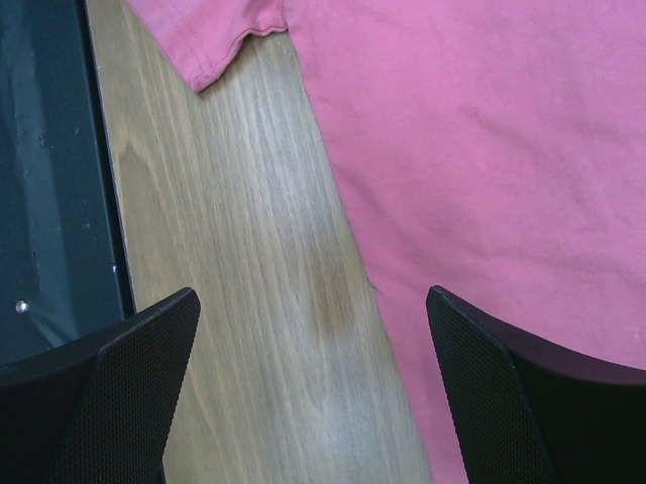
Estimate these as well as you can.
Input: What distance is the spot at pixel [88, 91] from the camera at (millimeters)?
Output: About 278 millimeters.
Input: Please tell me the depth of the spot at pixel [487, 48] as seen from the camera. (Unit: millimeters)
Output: About 217 millimeters.
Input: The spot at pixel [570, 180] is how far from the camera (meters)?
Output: About 0.206 meters.
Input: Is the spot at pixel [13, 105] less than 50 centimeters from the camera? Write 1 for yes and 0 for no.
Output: 1
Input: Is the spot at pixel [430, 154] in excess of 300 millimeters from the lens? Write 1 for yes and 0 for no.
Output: 0
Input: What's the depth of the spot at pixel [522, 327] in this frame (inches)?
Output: About 8.2 inches.
